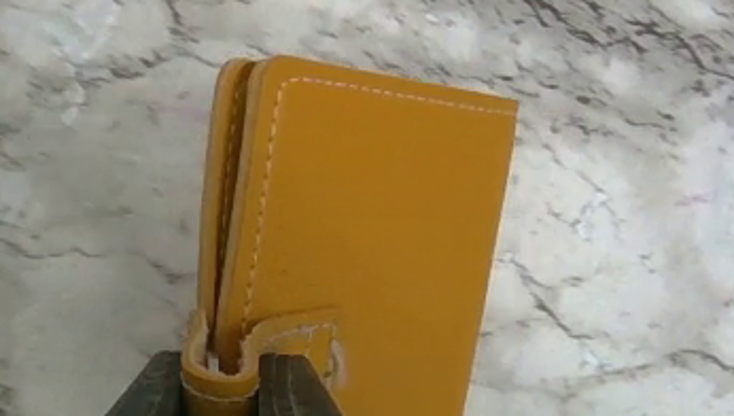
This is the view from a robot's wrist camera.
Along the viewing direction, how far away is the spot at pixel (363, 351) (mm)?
Roughly 164 mm from the viewpoint.
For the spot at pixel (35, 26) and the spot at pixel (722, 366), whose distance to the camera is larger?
Probably the spot at pixel (722, 366).
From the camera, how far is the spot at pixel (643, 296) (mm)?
Roughly 229 mm from the viewpoint.
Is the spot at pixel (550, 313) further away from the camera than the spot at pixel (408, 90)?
yep
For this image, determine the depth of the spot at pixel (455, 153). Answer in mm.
I'd estimate 167 mm.
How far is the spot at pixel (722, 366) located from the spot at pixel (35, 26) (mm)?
approx 181 mm
